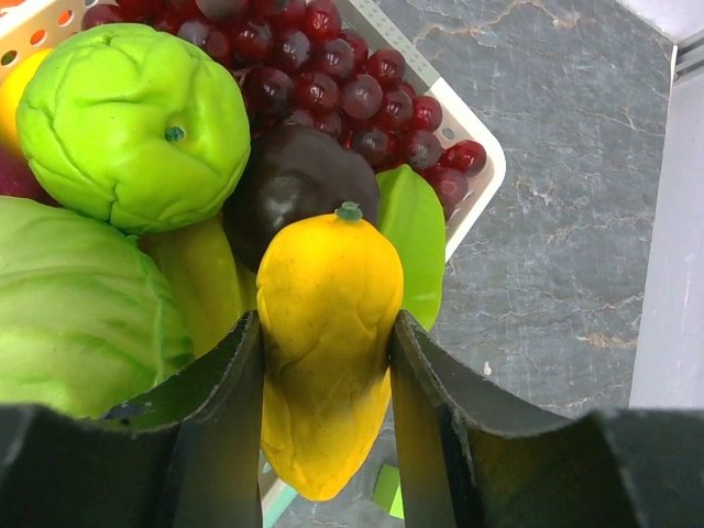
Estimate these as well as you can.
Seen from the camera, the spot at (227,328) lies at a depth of 16.4 centimeters.
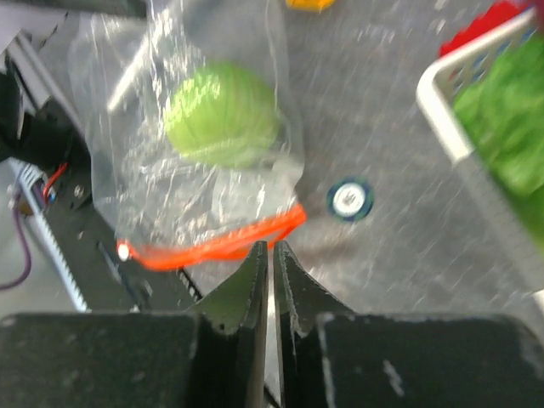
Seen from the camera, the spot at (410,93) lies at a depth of 32.2 centimeters.
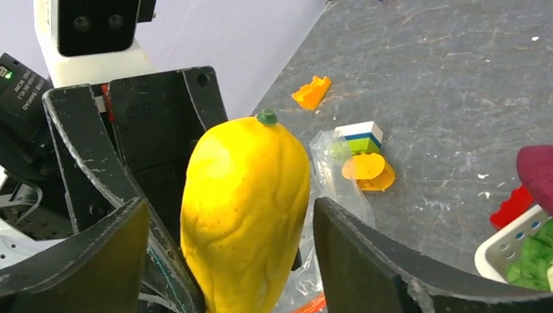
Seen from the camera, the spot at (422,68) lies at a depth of 63.5 centimeters.
